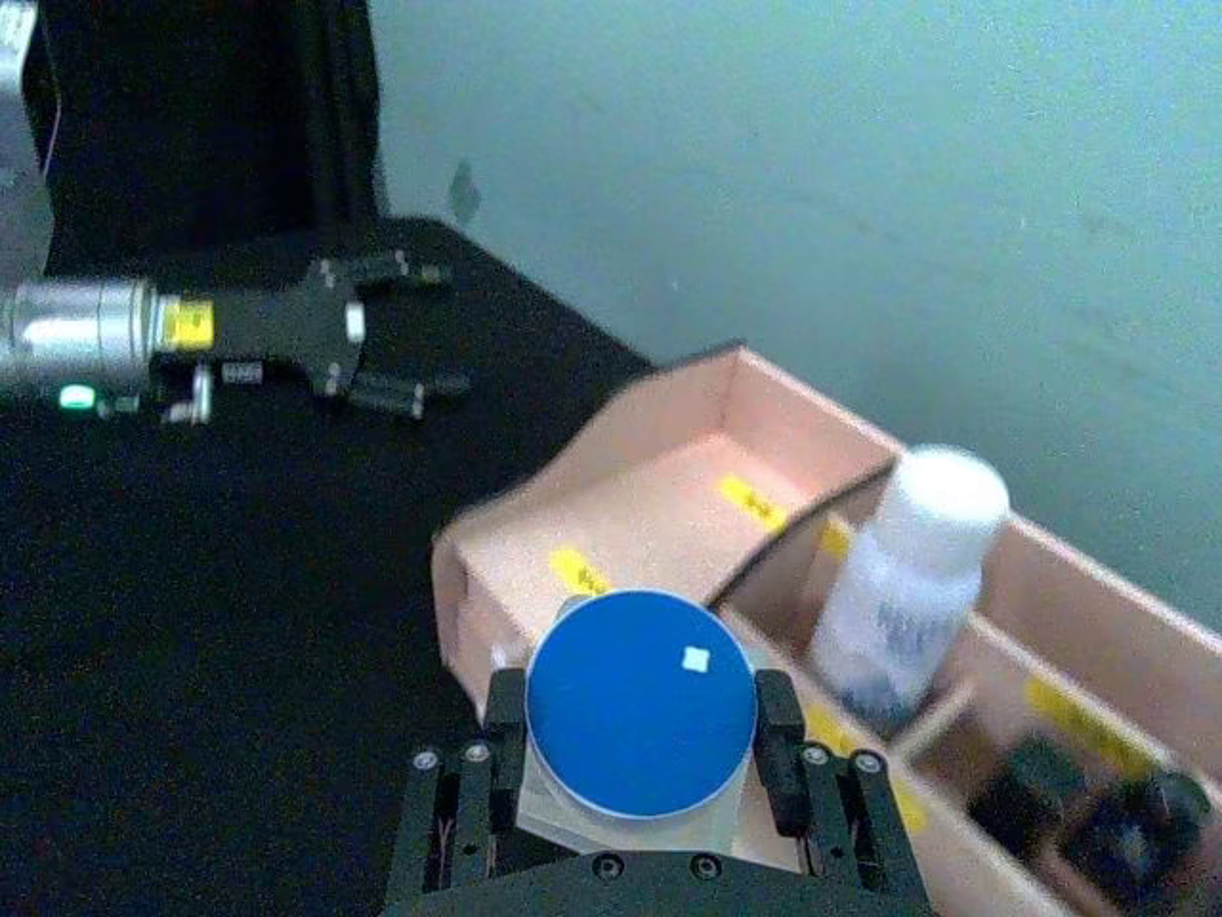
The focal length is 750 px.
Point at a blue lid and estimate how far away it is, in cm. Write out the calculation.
Pixel: (638, 682)
Edge pixels: (641, 591), (641, 816)
Size in pixels = 816 - 591 = 225 px
Real size ~ 4.5 cm
Distance from the camera = focal length * real size / size in pixels = 750 * 4.5 / 225 = 15.0 cm
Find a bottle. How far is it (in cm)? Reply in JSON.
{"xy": [902, 597], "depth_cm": 24.0}
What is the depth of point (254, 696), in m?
0.366
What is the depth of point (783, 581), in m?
0.320
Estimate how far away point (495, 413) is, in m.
0.576
